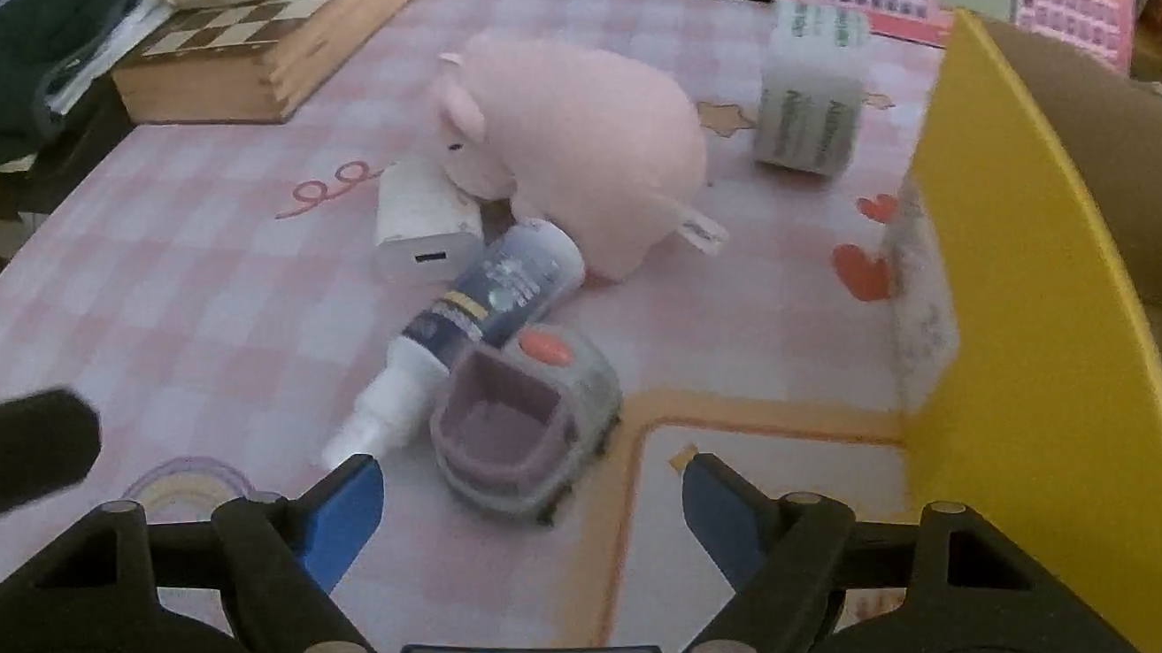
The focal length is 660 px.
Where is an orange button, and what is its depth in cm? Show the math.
Location: (538, 344)
Opposite edges: (519, 338), (573, 358)
Span in pixels = √((573 - 519)² + (358 - 338)²) = 58 px
True span ≈ 1.7 cm
Distance from the camera = focal length · true span / span in pixels = 660 · 1.7 / 58 = 19.3 cm
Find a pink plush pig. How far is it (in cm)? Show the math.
Location: (592, 141)
Opposite edges: (443, 55), (692, 212)
Span in pixels = √((692 - 443)² + (212 - 55)²) = 294 px
True span ≈ 10.9 cm
Distance from the camera = focal length · true span / span in pixels = 660 · 10.9 / 294 = 24.5 cm
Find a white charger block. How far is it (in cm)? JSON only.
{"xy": [429, 225], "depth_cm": 25.6}
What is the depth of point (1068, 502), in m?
0.095
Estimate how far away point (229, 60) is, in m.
0.344
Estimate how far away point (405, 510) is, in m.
0.204
